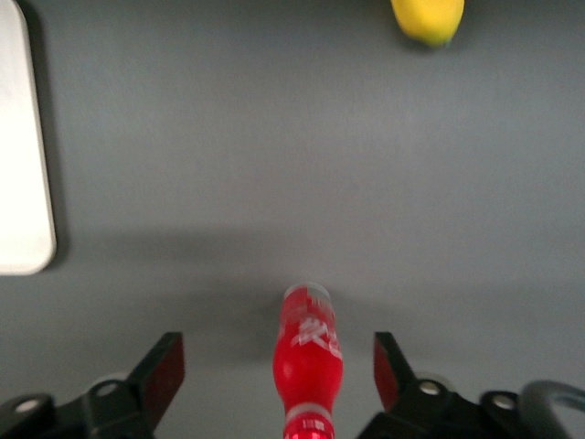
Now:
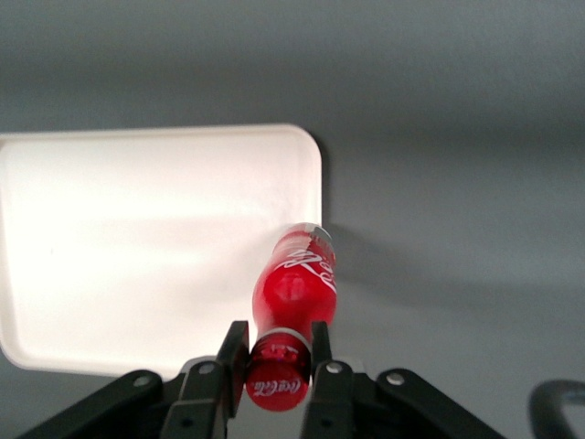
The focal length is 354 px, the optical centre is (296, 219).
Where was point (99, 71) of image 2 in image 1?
out of view
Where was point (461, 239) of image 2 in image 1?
[177, 109]
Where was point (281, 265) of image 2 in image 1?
moved
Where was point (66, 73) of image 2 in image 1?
out of view
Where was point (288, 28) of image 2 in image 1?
out of view
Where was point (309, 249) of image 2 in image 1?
moved
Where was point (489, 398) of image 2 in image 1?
[222, 272]
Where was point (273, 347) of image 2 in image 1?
moved
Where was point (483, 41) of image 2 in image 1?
out of view
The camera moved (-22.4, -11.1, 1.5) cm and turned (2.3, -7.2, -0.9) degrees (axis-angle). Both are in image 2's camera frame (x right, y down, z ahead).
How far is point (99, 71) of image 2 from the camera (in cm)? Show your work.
Same point in image 1: out of view, so can't triangulate
Depth ~ 35.9 cm
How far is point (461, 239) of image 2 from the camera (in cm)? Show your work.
Same point in image 1: (177, 109)
Lens distortion: small
With the camera's turn undone = (177, 109) rotated by (-2.3, 7.2, 0.9) degrees = (227, 126)
Shift in x = 227 - 461 = -234 px
Pixels from centre = 227 - 296 = -69 px
Depth = (focal length * move right - pixels from centre * move ahead) / shift = (354 * (-22.4) - (-69) * 1.5) / (-234) = (-7929.6 - (-103.5)) / (-234) = -7826.1 / (-234) = 33.4 cm
